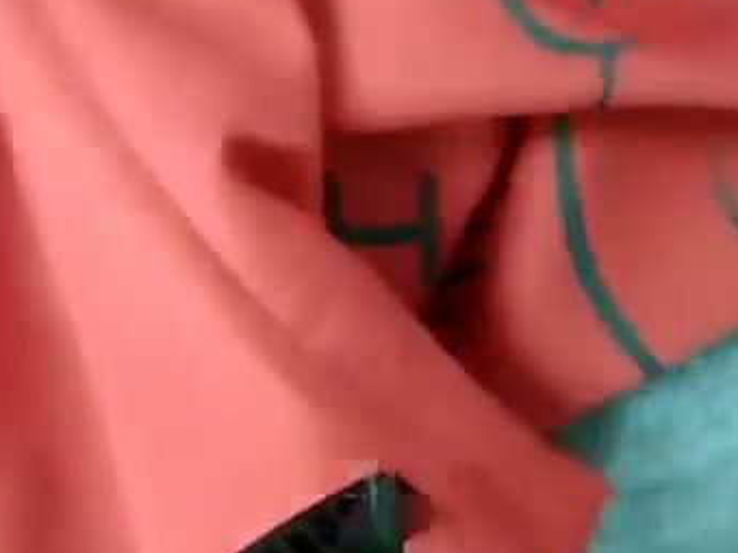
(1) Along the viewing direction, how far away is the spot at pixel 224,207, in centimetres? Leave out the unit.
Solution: 13.9
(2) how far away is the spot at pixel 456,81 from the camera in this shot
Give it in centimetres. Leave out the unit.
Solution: 14.9
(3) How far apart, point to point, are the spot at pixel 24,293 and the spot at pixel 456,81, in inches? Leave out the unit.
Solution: 3.1
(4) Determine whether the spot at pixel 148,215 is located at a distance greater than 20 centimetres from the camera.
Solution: no
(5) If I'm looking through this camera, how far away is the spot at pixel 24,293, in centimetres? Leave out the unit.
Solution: 16.5
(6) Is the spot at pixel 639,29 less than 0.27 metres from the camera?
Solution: yes
